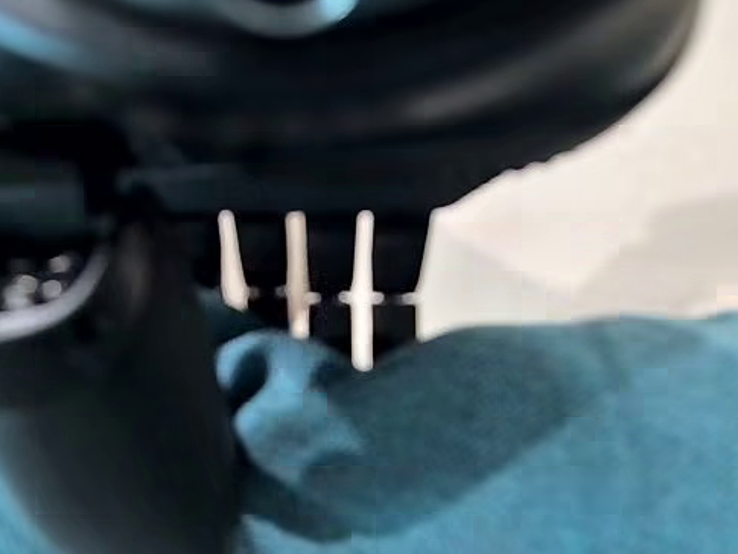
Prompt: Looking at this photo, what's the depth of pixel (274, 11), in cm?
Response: Approximately 5.0 cm

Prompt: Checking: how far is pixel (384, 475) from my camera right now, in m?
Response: Approximately 0.091 m

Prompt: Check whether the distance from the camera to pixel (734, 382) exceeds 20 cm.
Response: No

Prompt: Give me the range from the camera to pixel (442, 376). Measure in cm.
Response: Approximately 9.9 cm

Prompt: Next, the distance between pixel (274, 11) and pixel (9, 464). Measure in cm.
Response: Approximately 6.5 cm

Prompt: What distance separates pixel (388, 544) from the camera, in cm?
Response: Approximately 8.9 cm

